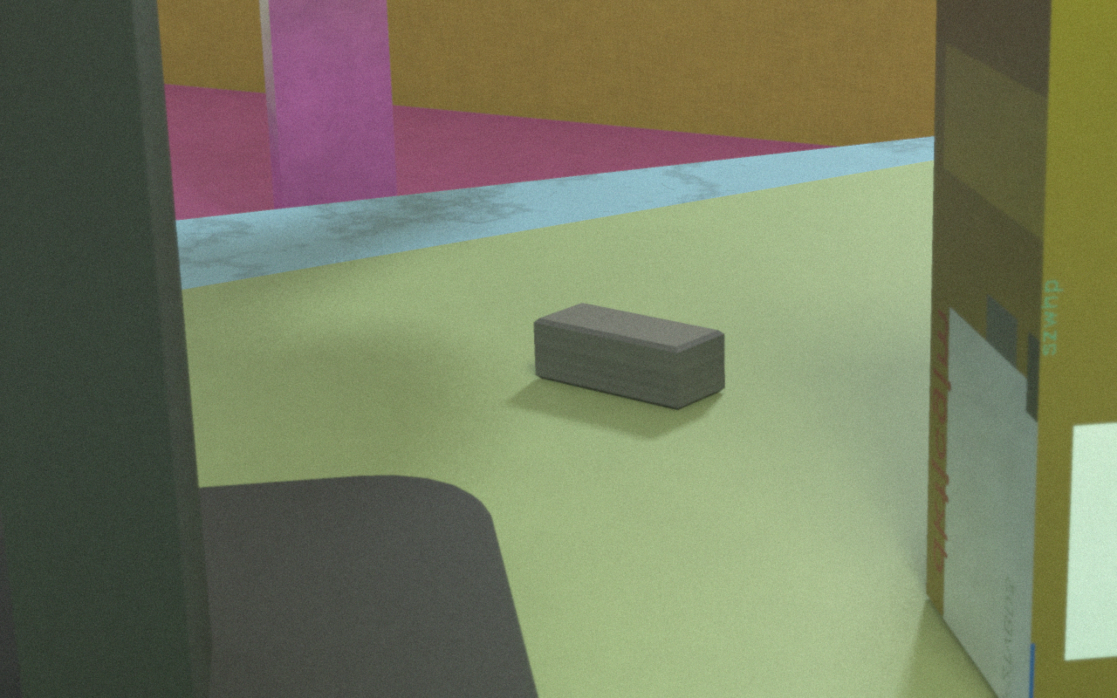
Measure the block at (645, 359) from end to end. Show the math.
True span: about 5.0 cm
Endpoints: (534, 337), (725, 375)
Span in the image = sqrt((725 - 534)^2 + (375 - 337)^2) = 195 px
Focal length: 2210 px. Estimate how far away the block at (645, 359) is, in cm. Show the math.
Distance from the camera = focal length * true span / span in the image = 2210 * 5.0 / 195 = 56.7 cm
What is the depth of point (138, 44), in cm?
30.6
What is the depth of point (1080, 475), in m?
0.351
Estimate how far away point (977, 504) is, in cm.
38.3
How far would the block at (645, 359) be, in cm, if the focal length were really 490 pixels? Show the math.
Distance from the camera = focal length * true span / span in the image = 490 * 5.0 / 195 = 12.6 cm
